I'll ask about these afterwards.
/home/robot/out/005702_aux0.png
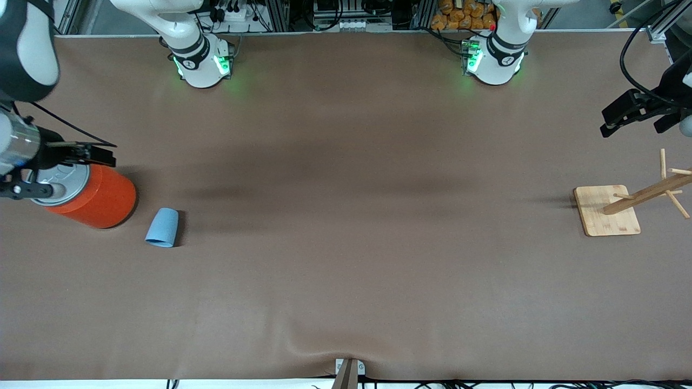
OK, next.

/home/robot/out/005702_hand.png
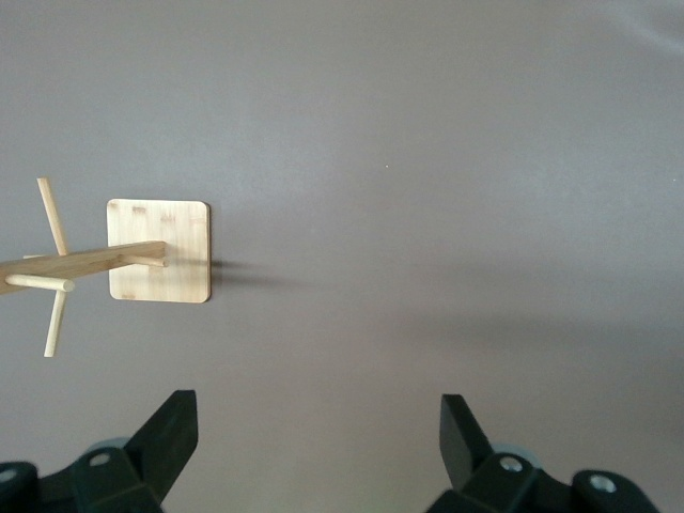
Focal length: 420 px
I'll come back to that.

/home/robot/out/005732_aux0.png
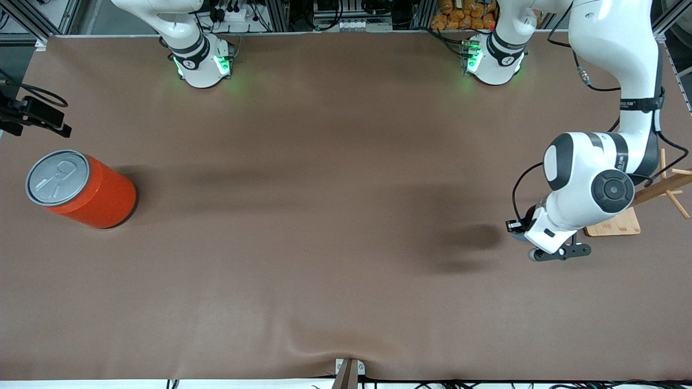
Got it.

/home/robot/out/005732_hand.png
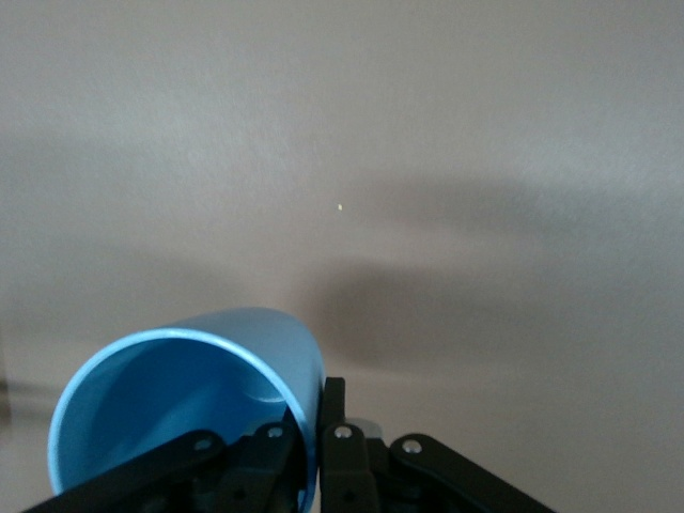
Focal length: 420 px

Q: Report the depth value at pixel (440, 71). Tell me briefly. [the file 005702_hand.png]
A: Looks like 24.1 in.
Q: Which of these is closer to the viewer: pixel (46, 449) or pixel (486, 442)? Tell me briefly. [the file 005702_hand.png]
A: Pixel (486, 442) is the nearer one.
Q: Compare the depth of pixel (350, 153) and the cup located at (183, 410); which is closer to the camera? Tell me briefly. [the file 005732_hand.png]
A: Looks like the cup located at (183, 410).
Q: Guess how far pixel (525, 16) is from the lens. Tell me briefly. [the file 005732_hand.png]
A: Around 10.0 in.
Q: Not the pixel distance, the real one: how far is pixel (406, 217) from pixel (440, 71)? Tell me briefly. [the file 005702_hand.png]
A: Somewhere around 8.7 in.
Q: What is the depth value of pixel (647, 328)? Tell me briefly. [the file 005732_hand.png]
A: Its depth is about 11.6 in.
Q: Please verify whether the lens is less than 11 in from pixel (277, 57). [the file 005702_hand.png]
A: No
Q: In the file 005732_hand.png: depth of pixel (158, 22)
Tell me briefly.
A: I'd estimate 10.3 in.
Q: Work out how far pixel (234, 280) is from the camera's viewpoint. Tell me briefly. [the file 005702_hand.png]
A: Its depth is about 26.0 in.
